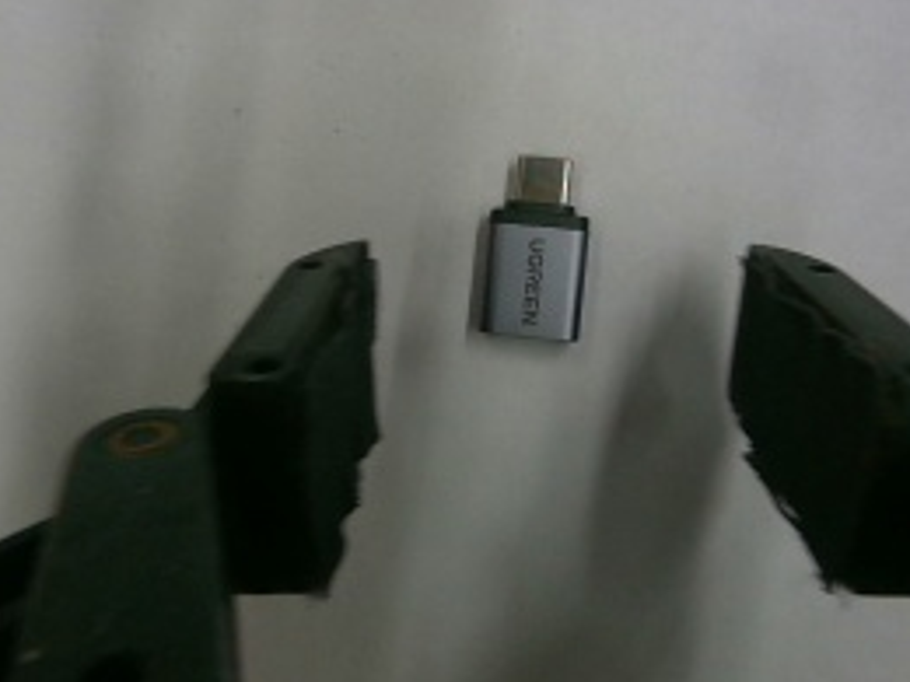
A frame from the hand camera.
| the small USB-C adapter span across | 1.4 cm |
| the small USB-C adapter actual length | 2.6 cm |
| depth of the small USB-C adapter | 11.0 cm |
